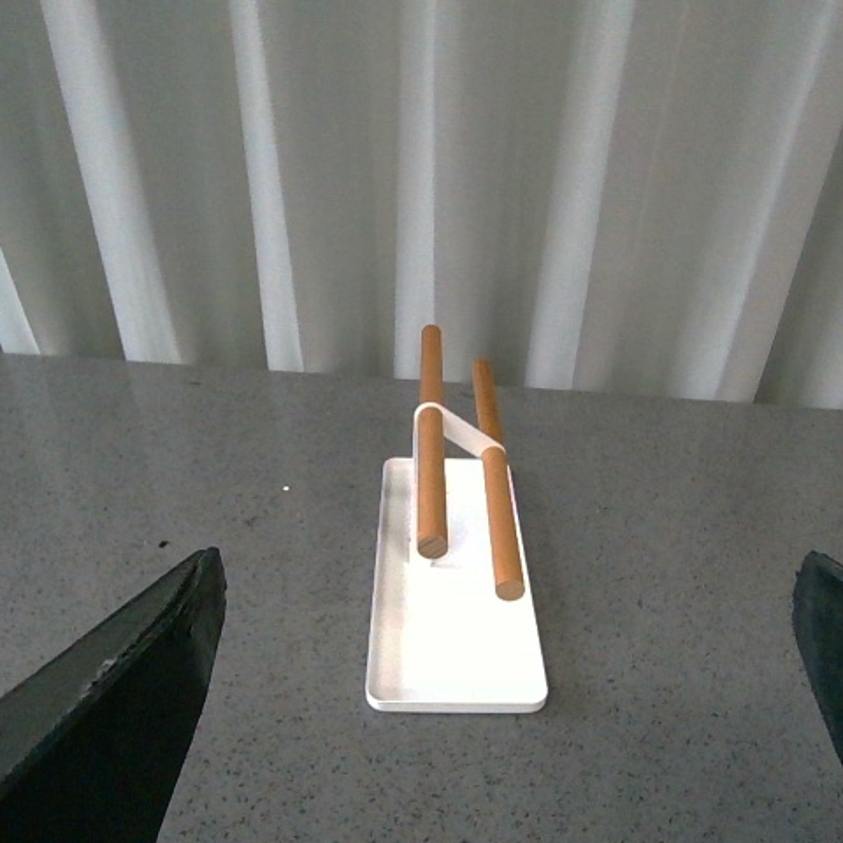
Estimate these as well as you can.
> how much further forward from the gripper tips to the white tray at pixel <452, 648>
235 mm
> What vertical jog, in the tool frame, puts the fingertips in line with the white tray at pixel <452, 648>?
down: 268 mm
